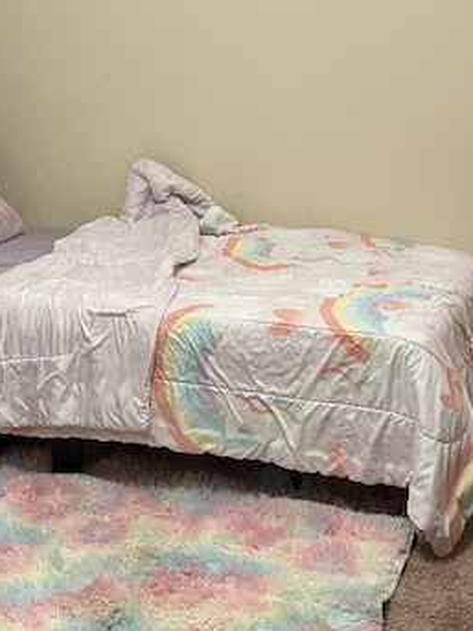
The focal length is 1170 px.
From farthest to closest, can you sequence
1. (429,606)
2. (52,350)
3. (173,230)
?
1. (173,230)
2. (52,350)
3. (429,606)

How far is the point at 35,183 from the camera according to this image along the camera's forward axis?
4.27m

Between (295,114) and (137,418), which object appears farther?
(295,114)

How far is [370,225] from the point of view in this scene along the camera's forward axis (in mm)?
3956

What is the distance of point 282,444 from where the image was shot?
116 inches

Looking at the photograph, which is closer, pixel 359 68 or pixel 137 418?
pixel 137 418

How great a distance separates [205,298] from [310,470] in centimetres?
52

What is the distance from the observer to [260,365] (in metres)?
2.93

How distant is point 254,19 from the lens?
12.8 ft

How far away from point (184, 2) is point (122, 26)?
0.25 metres

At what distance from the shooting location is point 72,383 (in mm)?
3068

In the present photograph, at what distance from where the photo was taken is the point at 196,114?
13.2 feet

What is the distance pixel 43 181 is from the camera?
4261 millimetres

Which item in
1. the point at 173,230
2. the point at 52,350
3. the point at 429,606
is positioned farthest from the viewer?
the point at 173,230

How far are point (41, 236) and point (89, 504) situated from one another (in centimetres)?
125

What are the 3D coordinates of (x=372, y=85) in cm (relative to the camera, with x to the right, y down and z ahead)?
(45, -76, 383)

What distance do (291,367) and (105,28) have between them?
5.62ft

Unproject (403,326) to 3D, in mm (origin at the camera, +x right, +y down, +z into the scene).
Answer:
(409, 25, 2888)

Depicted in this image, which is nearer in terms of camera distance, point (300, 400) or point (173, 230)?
point (300, 400)

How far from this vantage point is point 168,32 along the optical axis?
399 centimetres

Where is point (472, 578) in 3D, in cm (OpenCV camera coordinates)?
(53, 59, 269)

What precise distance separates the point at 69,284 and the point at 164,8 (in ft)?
4.18

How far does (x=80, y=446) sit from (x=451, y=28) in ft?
5.79
